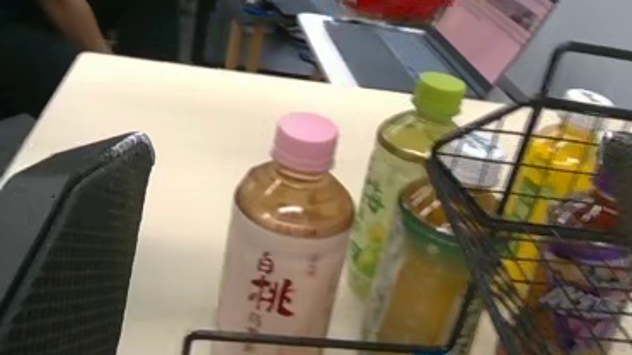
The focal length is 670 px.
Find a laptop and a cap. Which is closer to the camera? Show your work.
Laptop: at (499, 11), depth ≈ 119.1 cm
Cap: at (305, 139), depth ≈ 31.1 cm
Comparison: 31.1 < 119.1
Closer to the camera: cap
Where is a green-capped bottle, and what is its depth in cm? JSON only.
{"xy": [407, 135], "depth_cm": 40.5}
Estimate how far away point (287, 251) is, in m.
0.315
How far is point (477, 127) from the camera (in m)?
0.246
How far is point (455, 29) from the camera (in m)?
1.290
